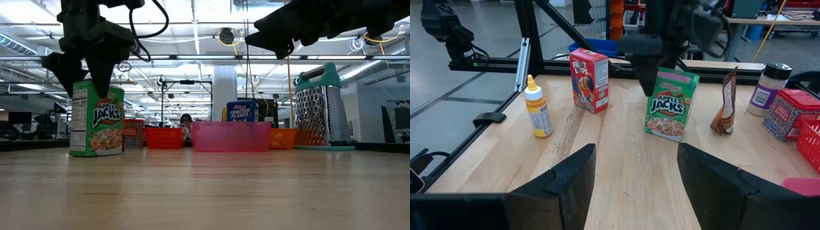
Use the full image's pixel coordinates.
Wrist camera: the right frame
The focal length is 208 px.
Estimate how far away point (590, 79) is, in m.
0.416
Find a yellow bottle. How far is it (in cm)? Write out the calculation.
Pixel: (539, 108)
Edges: (529, 74), (544, 137)
Span in the image = sqrt((544 - 529)^2 + (137 - 74)^2) = 65 px
Actual span ≈ 11.8 cm
Distance = focal length * actual span / span in the image = 208 * 11.8 / 65 = 37.8 cm
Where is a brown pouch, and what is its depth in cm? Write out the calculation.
Pixel: (724, 111)
Edges: (719, 134), (736, 77)
Span in the image = sqrt((736 - 719)^2 + (134 - 77)^2) = 59 px
Actual span ≈ 11.2 cm
Distance = focal length * actual span / span in the image = 208 * 11.2 / 59 = 39.5 cm
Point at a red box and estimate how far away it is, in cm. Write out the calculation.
Pixel: (788, 115)
Edges: (774, 137), (807, 92)
Span in the image = sqrt((807 - 774)^2 + (137 - 92)^2) = 56 px
Actual span ≈ 9.7 cm
Distance = focal length * actual span / span in the image = 208 * 9.7 / 56 = 36.0 cm
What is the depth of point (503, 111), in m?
0.463
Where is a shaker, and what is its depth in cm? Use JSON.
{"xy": [769, 90], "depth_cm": 42.3}
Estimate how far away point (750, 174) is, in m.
0.071
